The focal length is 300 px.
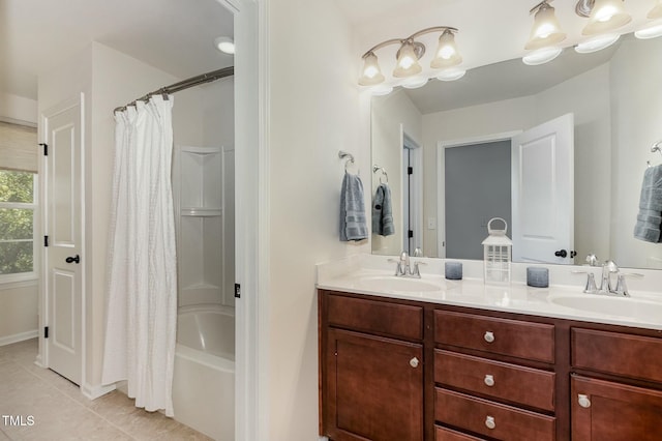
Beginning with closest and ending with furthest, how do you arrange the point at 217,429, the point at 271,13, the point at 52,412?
the point at 271,13 → the point at 217,429 → the point at 52,412

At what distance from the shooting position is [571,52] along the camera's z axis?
157 centimetres

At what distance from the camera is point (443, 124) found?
75.5 inches

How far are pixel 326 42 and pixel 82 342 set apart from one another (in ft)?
8.62

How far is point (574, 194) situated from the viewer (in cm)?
157

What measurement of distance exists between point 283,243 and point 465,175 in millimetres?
1232

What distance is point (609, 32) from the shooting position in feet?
4.77

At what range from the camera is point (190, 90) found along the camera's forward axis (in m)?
2.79

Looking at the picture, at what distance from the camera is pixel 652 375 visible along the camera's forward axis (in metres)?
0.96

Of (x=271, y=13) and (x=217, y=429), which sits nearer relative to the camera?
(x=271, y=13)

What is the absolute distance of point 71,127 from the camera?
2289 millimetres

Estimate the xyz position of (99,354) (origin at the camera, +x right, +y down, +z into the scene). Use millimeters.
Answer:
(-1621, 939, 2117)

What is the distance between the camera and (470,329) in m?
1.23

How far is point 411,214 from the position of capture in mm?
2020

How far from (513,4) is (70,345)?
3703 mm

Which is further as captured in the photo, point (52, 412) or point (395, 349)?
point (52, 412)

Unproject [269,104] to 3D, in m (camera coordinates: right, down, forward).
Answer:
(-0.26, -0.49, 1.28)

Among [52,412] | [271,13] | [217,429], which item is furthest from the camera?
[52,412]

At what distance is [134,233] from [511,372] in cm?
214

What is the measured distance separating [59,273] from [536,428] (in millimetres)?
3177

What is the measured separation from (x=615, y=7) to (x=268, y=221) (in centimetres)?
183

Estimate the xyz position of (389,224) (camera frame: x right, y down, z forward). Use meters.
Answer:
(0.40, 0.02, 2.08)

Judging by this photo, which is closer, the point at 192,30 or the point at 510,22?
the point at 510,22
